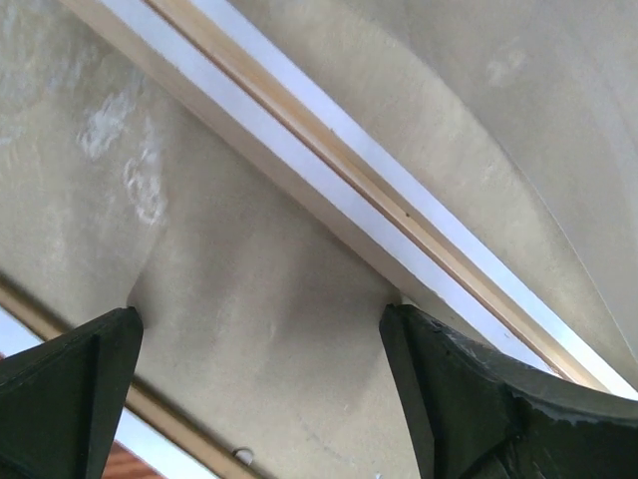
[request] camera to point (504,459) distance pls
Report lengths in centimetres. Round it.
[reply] 8
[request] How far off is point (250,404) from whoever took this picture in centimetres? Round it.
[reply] 16
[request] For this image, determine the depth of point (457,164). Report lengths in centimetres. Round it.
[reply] 14
